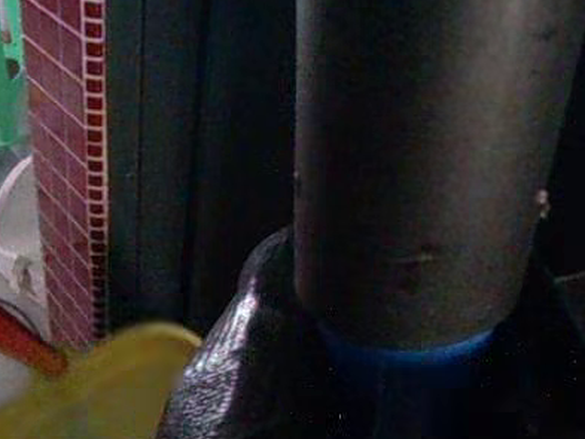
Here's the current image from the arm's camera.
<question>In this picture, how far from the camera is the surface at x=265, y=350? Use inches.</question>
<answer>2.4</answer>
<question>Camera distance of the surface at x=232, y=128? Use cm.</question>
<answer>71.7</answer>
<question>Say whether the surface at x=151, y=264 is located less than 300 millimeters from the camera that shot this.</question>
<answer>No.</answer>
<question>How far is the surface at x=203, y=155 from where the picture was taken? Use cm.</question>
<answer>73.3</answer>
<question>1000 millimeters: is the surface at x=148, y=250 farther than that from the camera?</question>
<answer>No.</answer>
